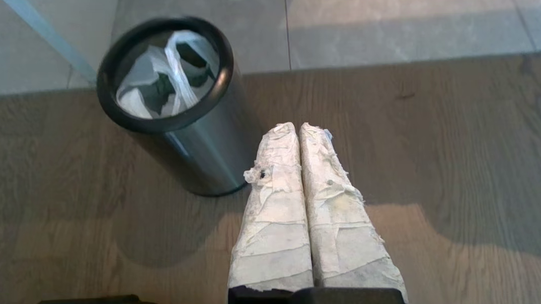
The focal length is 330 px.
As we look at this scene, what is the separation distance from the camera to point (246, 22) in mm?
930

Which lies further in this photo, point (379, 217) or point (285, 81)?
point (285, 81)

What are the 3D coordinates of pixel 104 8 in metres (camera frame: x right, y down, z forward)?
(-0.470, -0.408, 0.915)

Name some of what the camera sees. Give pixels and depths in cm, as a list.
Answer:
- trash bag (172, 72): 46.3 cm
- steel bin (207, 147): 52.0 cm
- wooden floor (449, 172): 72.5 cm

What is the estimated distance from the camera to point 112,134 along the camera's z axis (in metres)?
0.83

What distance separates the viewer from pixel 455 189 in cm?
70.9

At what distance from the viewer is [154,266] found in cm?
69.5

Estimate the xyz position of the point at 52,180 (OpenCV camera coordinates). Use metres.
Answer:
(-0.536, 0.070, 0.792)

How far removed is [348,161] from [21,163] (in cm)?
81.3

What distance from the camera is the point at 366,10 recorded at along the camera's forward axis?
917 mm

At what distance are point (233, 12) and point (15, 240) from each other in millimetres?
806

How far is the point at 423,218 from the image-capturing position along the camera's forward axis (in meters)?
0.69

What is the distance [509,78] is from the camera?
80.2 cm

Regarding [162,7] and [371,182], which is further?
[162,7]

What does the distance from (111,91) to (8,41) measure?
79.3 cm

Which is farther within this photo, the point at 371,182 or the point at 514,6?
the point at 514,6

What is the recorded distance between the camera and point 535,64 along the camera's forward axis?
2.663 ft

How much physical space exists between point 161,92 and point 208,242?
0.36 m
